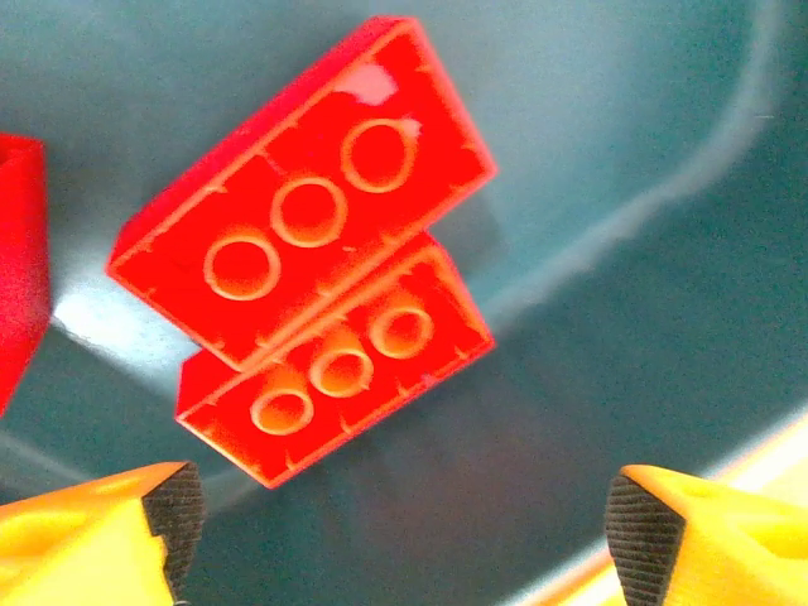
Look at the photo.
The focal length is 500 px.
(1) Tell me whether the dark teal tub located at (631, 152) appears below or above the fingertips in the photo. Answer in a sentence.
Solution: The dark teal tub located at (631, 152) appears above the fingertips in the photo.
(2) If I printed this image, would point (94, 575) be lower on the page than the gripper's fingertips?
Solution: Yes.
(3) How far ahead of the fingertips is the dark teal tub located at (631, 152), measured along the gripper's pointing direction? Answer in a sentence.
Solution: For the fingertips to be even with the dark teal tub located at (631, 152), the arm must advance 2.7 inches.
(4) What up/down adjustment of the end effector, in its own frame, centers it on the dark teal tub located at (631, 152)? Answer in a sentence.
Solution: The up/down offset of the dark teal tub located at (631, 152) from the tool axis, in the gripper's own frame, is 2.0 inches up.
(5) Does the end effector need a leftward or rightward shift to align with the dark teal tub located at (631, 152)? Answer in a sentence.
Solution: To line up with the dark teal tub located at (631, 152), the gripper must shift right.
